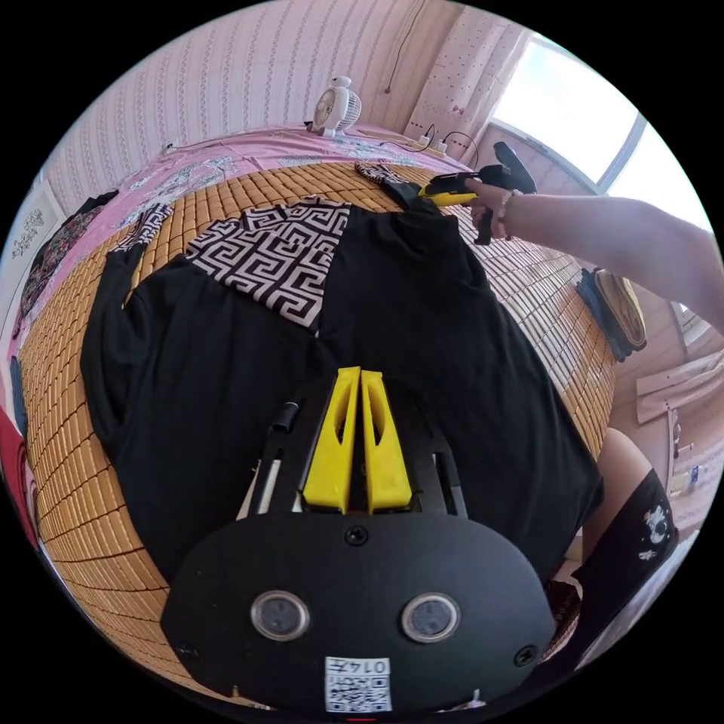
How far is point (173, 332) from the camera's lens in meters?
0.177

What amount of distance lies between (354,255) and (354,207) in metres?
0.126

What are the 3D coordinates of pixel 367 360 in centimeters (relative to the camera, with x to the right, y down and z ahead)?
(0.4, -1.0, 21.1)

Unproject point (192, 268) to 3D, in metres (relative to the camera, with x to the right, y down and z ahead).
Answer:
(-0.222, -0.132, 0.204)

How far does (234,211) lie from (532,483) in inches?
24.49

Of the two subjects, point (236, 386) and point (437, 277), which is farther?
point (437, 277)

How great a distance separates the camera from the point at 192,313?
0.621ft

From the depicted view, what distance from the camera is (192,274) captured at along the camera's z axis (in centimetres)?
20.1

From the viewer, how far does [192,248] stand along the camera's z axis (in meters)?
0.210

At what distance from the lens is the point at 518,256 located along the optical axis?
418 millimetres

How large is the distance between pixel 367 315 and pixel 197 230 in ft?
1.121

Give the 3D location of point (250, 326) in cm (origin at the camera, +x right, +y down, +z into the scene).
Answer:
(-11.6, -4.4, 19.9)

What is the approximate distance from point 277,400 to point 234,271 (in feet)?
0.566

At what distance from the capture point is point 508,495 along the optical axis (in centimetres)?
18.0

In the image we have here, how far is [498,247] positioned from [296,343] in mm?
515

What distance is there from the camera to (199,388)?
16.6cm

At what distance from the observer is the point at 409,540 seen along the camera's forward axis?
4.5 cm

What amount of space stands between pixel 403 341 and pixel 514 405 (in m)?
0.164

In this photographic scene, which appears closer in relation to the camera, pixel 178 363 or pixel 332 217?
pixel 178 363

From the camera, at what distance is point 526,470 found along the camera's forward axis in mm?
193
